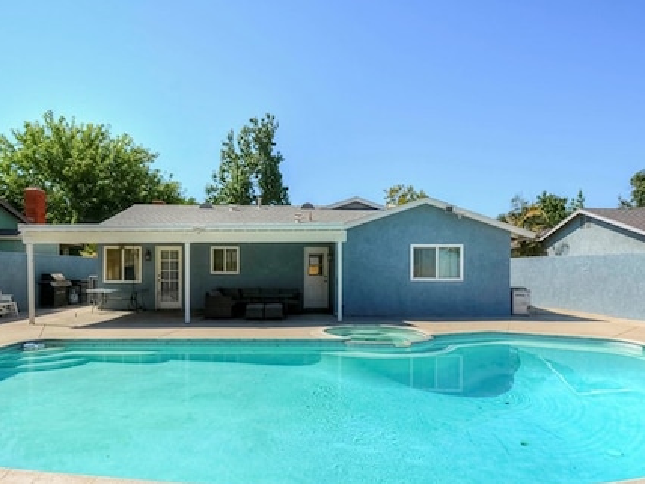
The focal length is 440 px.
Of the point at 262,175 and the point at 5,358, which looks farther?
the point at 262,175

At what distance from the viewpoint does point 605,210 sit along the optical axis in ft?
71.9

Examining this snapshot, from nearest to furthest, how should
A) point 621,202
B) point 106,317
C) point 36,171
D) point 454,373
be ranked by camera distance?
point 454,373 → point 106,317 → point 36,171 → point 621,202

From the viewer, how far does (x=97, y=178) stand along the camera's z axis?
95.9 ft

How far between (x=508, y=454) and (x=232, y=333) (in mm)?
7138

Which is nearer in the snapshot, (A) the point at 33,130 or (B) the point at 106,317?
(B) the point at 106,317

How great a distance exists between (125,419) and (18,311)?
12.8 meters

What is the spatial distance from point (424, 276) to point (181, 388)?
946cm

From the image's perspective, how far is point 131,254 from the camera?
16241mm

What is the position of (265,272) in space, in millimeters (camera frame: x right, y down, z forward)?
(-2061, 1120, 15836)

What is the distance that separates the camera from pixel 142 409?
647 centimetres

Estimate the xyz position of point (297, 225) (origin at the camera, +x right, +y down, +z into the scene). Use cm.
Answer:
(-74, -44, 1274)

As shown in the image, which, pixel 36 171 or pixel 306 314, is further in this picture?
pixel 36 171

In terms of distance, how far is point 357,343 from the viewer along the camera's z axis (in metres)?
10.4

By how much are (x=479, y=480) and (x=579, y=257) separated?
15.2 metres

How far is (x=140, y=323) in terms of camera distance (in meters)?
12.6

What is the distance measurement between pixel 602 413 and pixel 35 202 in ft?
80.8

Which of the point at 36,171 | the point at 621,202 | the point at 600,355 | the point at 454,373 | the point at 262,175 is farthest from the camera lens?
the point at 621,202

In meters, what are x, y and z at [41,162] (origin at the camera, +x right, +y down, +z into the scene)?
(-18.64, -5.23, 28.91)

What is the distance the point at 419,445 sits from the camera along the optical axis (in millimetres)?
5400

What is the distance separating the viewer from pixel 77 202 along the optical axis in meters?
29.1

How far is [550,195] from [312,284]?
103 feet

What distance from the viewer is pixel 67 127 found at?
100ft
